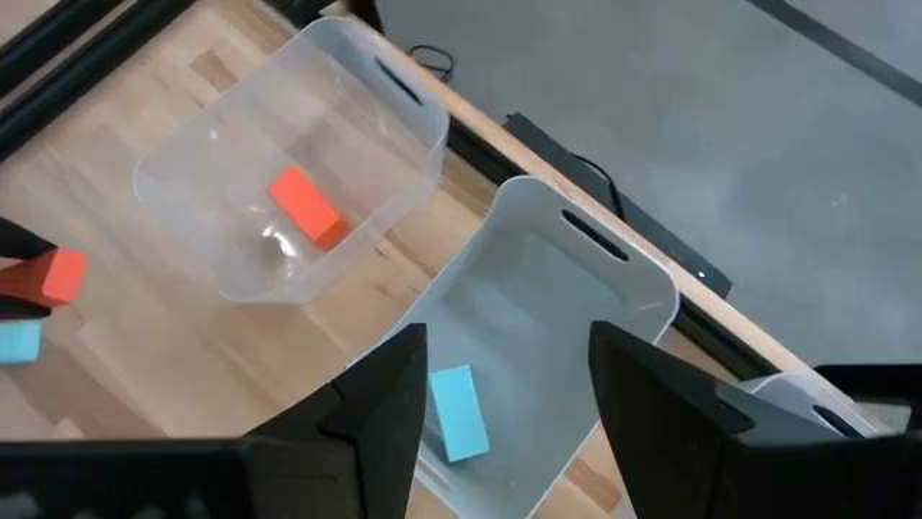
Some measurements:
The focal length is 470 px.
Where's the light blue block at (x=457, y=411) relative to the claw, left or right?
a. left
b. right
a
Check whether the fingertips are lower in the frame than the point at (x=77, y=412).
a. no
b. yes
a
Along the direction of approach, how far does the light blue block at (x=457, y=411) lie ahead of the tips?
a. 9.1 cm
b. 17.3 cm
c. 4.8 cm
b
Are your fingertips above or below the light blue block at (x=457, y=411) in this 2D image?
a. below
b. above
b
